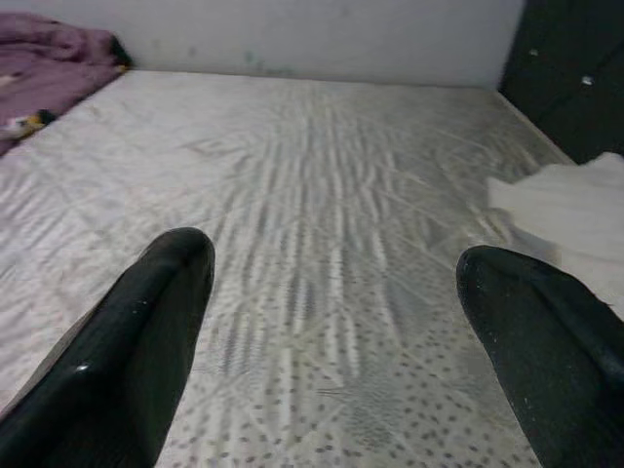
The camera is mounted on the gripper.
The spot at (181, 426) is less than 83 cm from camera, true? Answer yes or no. Yes
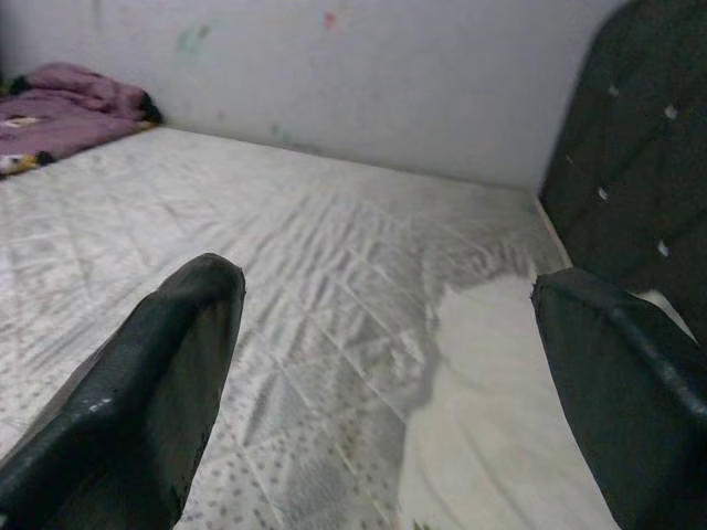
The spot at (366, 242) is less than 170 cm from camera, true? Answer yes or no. Yes
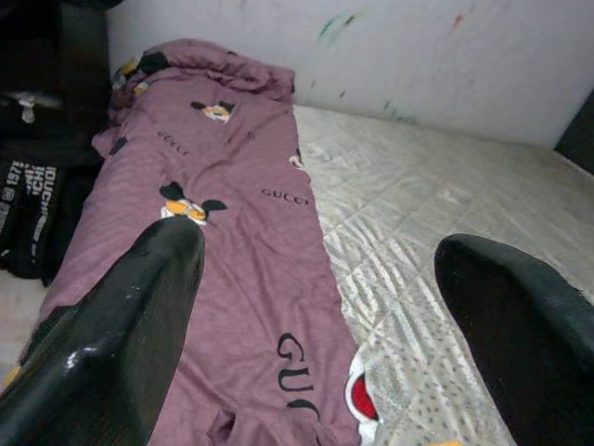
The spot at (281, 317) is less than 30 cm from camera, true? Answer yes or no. No
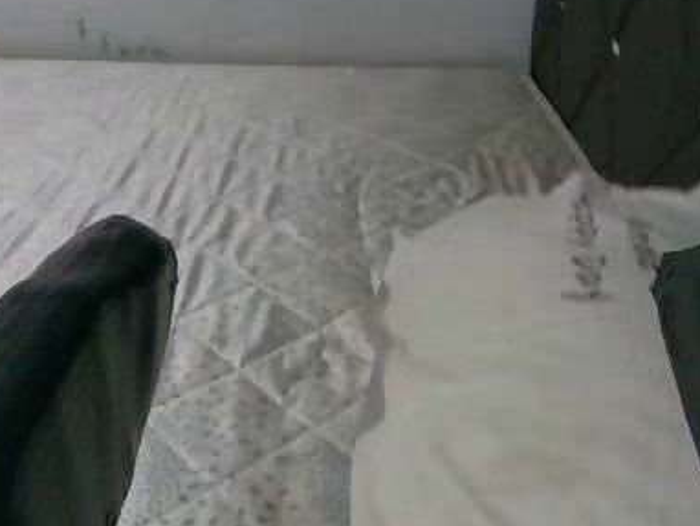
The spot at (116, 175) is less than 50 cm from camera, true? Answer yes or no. No
